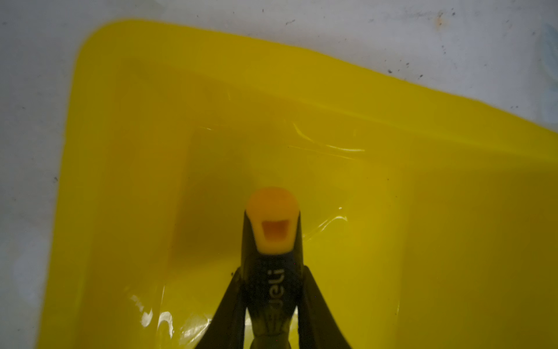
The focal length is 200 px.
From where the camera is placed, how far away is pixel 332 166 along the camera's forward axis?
13.3 centimetres

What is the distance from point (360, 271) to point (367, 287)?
0.01 meters

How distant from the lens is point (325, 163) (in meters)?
0.13

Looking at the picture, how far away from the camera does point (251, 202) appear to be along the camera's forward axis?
0.08m

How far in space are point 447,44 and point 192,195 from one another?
22.6cm

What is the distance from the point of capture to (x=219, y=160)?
4.72 inches

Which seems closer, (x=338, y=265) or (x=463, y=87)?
(x=338, y=265)

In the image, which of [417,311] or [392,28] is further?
[392,28]

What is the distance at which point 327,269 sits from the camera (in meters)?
0.13

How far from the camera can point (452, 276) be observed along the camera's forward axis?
0.361 feet

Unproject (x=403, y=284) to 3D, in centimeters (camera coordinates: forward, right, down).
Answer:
(14.0, 9.3, 7.7)

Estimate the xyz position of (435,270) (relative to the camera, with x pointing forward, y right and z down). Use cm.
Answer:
(12.1, 10.0, 5.8)

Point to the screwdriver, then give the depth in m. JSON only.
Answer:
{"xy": [273, 287], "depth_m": 0.070}

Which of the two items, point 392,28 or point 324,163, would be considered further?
point 392,28

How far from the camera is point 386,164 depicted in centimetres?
13.5

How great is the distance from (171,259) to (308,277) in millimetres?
85

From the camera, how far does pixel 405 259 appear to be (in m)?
0.14

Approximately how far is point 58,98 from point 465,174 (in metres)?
0.23
